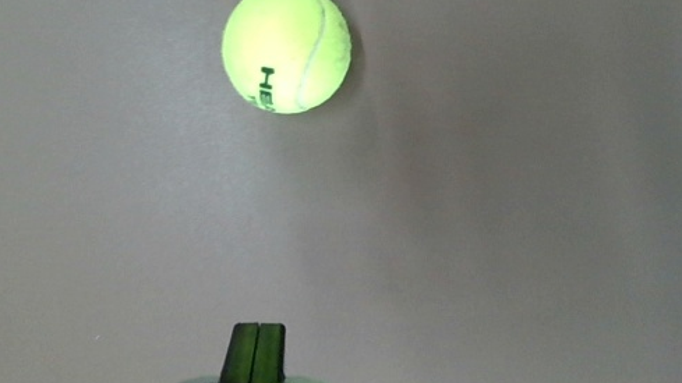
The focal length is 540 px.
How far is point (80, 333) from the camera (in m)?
0.34
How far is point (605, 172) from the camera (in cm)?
31.1
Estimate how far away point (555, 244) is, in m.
0.32
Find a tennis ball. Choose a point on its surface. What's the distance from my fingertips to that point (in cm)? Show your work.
Where the fingertips would meet: at (257, 355), depth ~ 16.4 cm
Tennis ball: at (285, 36), depth ~ 25.2 cm
Ahead = object depth - fingertip depth = 25.2 - 16.4 = 8.8 cm
Right of the fingertips ~ 0.7 cm
Down from the fingertips ~ -11.5 cm
Straight-line distance = sqrt(ahead**2 + right**2 + down**2) = sqrt(8.8**2 + 0.7**2 + (-11.5)**2) = 14.5 cm
